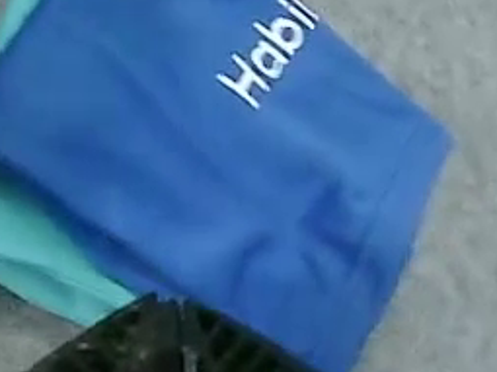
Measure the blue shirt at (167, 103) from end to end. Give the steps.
Actual size ≈ 17.5 cm
Opposite edges: (38, 2), (396, 284)
Size in pixels = √((396 − 38)² + (284 − 2)²) = 456 px
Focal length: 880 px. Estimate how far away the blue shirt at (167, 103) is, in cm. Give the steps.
Distance from the camera = focal length × actual size ÷ size in pixels = 880 × 17.5 ÷ 456 = 33.8 cm
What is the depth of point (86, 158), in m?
0.298
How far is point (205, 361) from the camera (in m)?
0.119
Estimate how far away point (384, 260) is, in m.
0.357
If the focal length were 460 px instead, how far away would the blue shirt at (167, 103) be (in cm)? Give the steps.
Distance from the camera = focal length × actual size ÷ size in pixels = 460 × 17.5 ÷ 456 = 17.7 cm
